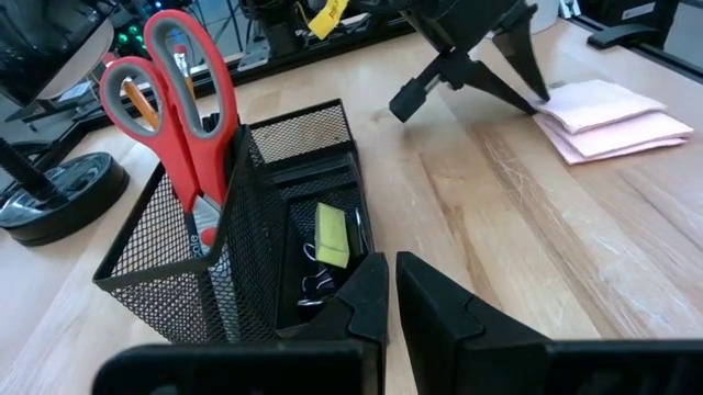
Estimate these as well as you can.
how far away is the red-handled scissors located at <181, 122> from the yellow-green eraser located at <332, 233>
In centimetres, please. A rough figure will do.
In the real scene, the yellow-green eraser located at <332, 233> and the red-handled scissors located at <181, 122> are separated by 11 cm, point to point.
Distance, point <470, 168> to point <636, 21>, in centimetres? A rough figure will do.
Point <470, 168> and point <636, 21> are 47 cm apart.
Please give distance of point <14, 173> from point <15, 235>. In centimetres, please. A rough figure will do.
Point <14, 173> and point <15, 235> are 7 cm apart.
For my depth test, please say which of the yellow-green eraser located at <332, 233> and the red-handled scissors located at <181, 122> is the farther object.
Between the red-handled scissors located at <181, 122> and the yellow-green eraser located at <332, 233>, the one that lies farther from the camera is the yellow-green eraser.
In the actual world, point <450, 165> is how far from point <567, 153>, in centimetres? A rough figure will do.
Point <567, 153> lies at a distance from point <450, 165> of about 8 cm.
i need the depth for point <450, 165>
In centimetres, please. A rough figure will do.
The camera sees point <450, 165> at a depth of 29 cm.
